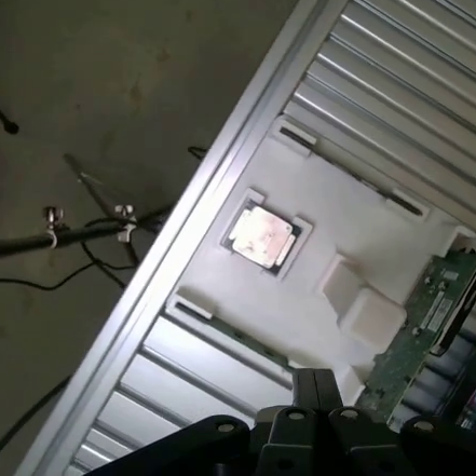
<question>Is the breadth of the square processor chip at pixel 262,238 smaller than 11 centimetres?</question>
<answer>Yes.</answer>
